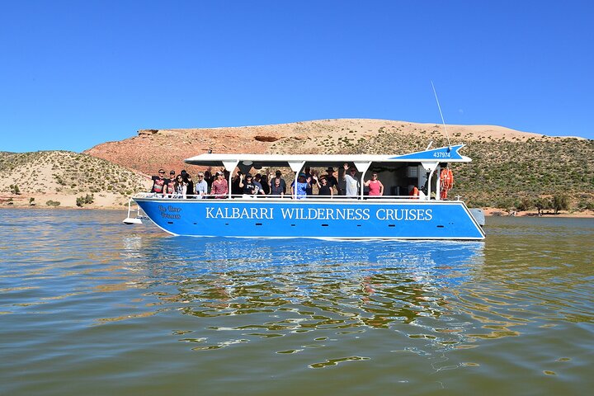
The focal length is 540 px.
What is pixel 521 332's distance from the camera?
5.74 m

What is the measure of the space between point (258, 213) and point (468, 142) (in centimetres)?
6625

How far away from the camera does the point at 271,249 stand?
1339 cm

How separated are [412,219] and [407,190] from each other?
2.18m

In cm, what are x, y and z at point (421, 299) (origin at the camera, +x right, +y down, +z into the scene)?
(169, 138, 742)

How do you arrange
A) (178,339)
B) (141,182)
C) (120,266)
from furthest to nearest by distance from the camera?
(141,182)
(120,266)
(178,339)

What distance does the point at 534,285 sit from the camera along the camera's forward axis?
28.5 feet

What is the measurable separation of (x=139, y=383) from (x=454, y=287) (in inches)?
221

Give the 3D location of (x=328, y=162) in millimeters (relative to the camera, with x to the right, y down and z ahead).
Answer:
(980, -1107, 16781)

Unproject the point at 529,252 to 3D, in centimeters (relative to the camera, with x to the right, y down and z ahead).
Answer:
(603, 142, 1412)

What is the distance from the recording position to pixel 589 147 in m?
64.2

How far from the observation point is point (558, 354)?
5012 mm

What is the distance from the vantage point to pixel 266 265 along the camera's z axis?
1052cm

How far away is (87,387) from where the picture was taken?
4047mm

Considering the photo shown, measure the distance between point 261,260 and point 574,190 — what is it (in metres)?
45.7

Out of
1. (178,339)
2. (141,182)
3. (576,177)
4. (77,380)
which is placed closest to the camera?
(77,380)

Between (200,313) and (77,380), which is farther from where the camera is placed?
(200,313)

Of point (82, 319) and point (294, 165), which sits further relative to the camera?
point (294, 165)

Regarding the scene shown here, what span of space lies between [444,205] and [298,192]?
14.5 feet

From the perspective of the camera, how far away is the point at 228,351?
492 centimetres

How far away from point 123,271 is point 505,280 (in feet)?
21.6

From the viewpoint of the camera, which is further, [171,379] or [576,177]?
[576,177]

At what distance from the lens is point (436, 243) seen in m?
15.9
